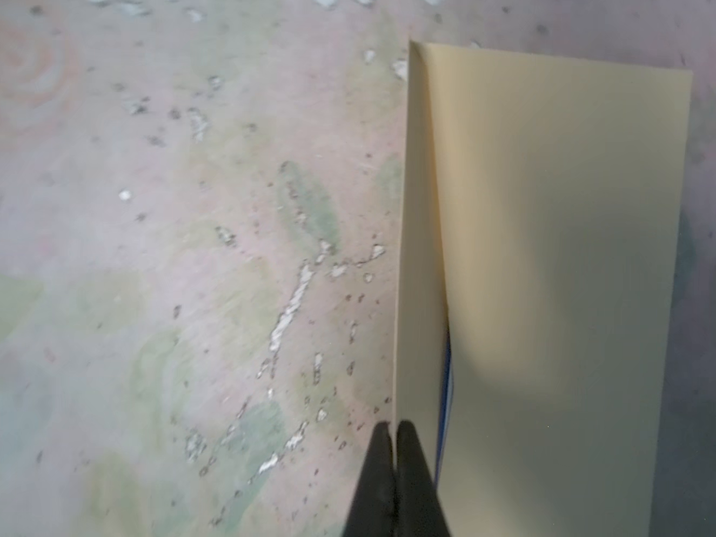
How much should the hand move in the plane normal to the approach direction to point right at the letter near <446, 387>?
2.4 centimeters right, 2.6 centimeters down
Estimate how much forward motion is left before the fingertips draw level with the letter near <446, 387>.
roughly 4.0 centimeters
